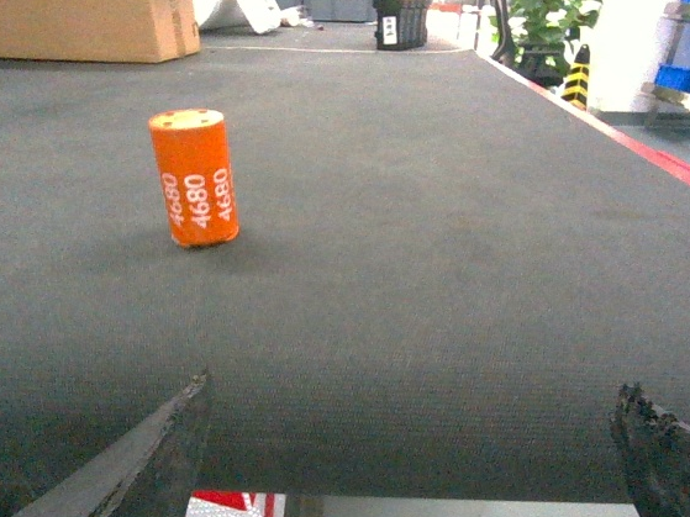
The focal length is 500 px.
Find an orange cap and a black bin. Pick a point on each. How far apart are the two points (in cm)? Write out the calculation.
Orange cap: at (196, 178), depth ≈ 30.0 cm
Black bin: at (401, 21), depth ≈ 137.0 cm
Difference across the image ≈ 71.0 cm
Depth difference = 137.0 - 30.0 = 107.0 cm
Straight-line distance = sqrt(difference across the image^2 + depth difference^2) = sqrt(71.0^2 + 107.0^2) = 128.4 cm
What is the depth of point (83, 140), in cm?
55.8
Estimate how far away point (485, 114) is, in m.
0.72
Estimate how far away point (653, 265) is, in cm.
31.9
